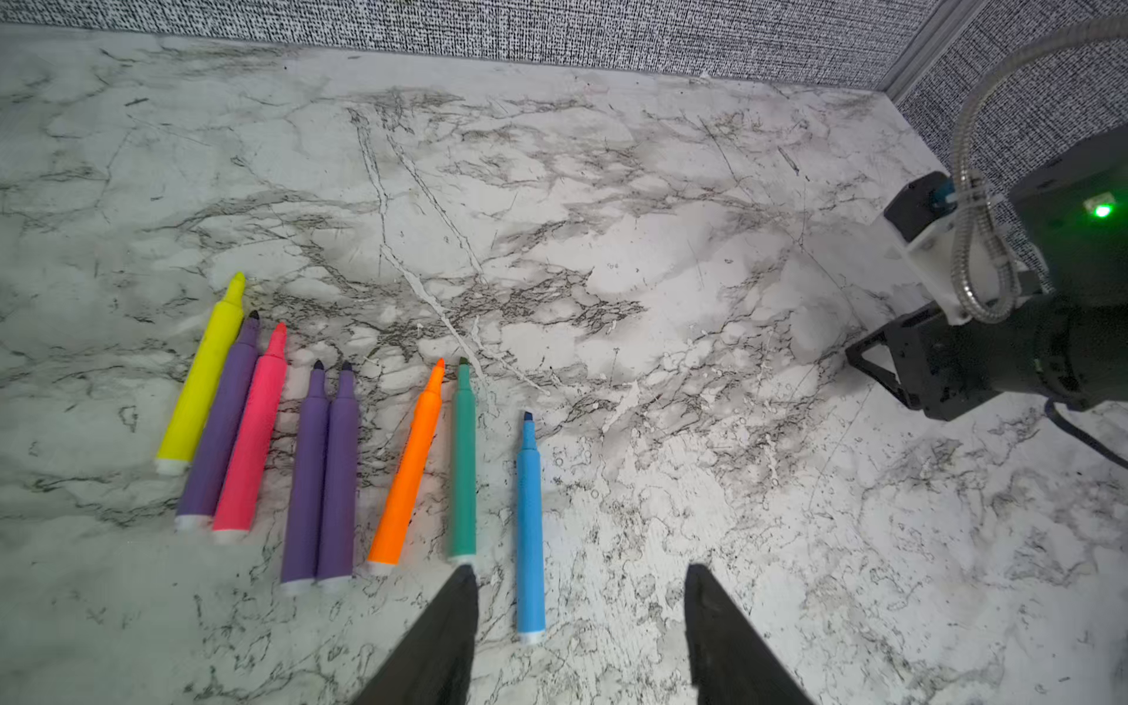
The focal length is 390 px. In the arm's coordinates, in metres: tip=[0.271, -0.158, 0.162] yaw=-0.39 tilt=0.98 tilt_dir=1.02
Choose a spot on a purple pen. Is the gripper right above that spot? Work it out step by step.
Purple pen: at (303, 517)
Spot straight below the gripper: (520, 585)
Gap right in the image ≈ -0.117 m
Gap up in the image ≈ 0.030 m
Image right, in the arm's axes = (cos(yaw), sin(yaw)) = (cos(-0.39), sin(-0.39)) = (0.925, -0.380)
Image up, in the arm's axes = (-sin(yaw), cos(yaw)) = (0.380, 0.925)
Move = gap right × image right + gap up × image up = -0.117 × (0.925, -0.380) + 0.030 × (0.380, 0.925) = (-0.097, 0.072) m
New position = tip + move = (0.271, -0.158) + (-0.097, 0.072) = (0.174, -0.086) m
Distance to move = √((-0.097)² + 0.072²) = 0.121 m
Lined up (within 0.02 m)? 0.121 ≥ 0.02, so no
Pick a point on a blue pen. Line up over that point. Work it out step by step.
Blue pen: at (530, 539)
Spot straight below the gripper: (520, 585)
Gap right in the image ≈ 0.005 m
Gap up in the image ≈ 0.022 m
Image right, in the arm's axes = (cos(yaw), sin(yaw)) = (cos(-0.39), sin(-0.39)) = (0.925, -0.380)
Image up, in the arm's axes = (-sin(yaw), cos(yaw)) = (0.380, 0.925)
Move = gap right × image right + gap up × image up = 0.005 × (0.925, -0.380) + 0.022 × (0.380, 0.925) = (0.013, 0.018) m
New position = tip + move = (0.271, -0.158) + (0.013, 0.018) = (0.284, -0.140) m
Distance to move = √(0.013² + 0.018²) = 0.022 m
Already lined up (within 0.02 m)? 0.022 ≥ 0.02, so no
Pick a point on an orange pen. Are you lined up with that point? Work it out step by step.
Orange pen: at (405, 486)
Spot straight below the gripper: (520, 585)
Gap right in the image ≈ -0.068 m
Gap up in the image ≈ 0.047 m
Image right, in the arm's axes = (cos(yaw), sin(yaw)) = (cos(-0.39), sin(-0.39)) = (0.925, -0.380)
Image up, in the arm's axes = (-sin(yaw), cos(yaw)) = (0.380, 0.925)
Move = gap right × image right + gap up × image up = -0.068 × (0.925, -0.380) + 0.047 × (0.380, 0.925) = (-0.045, 0.069) m
New position = tip + move = (0.271, -0.158) + (-0.045, 0.069) = (0.226, -0.089) m
Distance to move = √((-0.045)² + 0.069²) = 0.082 m
Lined up (within 0.02 m)? 0.082 ≥ 0.02, so no
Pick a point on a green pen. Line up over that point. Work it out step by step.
Green pen: at (464, 495)
Spot straight below the gripper: (520, 585)
Gap right in the image ≈ -0.035 m
Gap up in the image ≈ 0.043 m
Image right, in the arm's axes = (cos(yaw), sin(yaw)) = (cos(-0.39), sin(-0.39)) = (0.925, -0.380)
Image up, in the arm's axes = (-sin(yaw), cos(yaw)) = (0.380, 0.925)
Move = gap right × image right + gap up × image up = -0.035 × (0.925, -0.380) + 0.043 × (0.380, 0.925) = (-0.016, 0.053) m
New position = tip + move = (0.271, -0.158) + (-0.016, 0.053) = (0.255, -0.105) m
Distance to move = √((-0.016)² + 0.053²) = 0.055 m
Already lined up (within 0.02 m)? 0.055 ≥ 0.02, so no
